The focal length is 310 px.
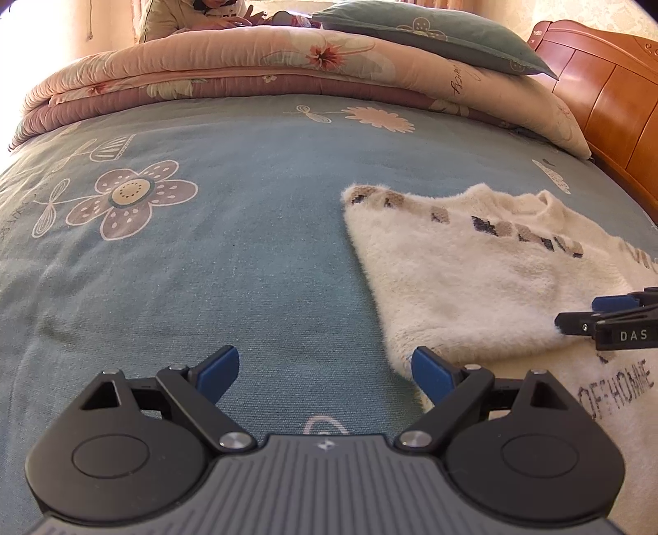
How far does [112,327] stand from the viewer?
0.181 meters

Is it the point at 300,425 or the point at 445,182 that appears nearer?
the point at 300,425

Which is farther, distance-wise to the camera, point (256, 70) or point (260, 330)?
point (256, 70)

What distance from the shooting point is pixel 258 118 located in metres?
0.481

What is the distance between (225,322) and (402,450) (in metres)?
0.164

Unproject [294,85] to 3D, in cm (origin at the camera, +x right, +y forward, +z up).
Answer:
(-7.5, 62.3, 45.7)

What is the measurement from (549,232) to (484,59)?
663 millimetres

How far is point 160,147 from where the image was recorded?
38.4cm

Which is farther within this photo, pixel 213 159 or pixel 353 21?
pixel 353 21

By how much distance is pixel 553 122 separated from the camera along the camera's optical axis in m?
0.634

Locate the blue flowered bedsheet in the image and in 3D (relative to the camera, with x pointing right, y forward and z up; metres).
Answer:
(230, 255), at (-0.078, 0.242, 0.018)

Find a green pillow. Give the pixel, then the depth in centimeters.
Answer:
(432, 32), 58.9 centimeters

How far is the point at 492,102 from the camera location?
618mm

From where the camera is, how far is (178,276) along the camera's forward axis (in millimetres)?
221

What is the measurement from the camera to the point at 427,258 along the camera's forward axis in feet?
0.743

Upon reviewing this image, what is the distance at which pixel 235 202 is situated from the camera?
11.65 inches

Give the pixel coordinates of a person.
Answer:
(197,16)

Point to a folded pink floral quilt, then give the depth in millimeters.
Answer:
(246, 69), 582 millimeters

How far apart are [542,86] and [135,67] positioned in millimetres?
1197

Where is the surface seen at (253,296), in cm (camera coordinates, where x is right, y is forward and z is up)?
(-5.2, 21.4, -1.3)

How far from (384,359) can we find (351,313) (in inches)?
1.60

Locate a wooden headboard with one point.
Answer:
[608,103]
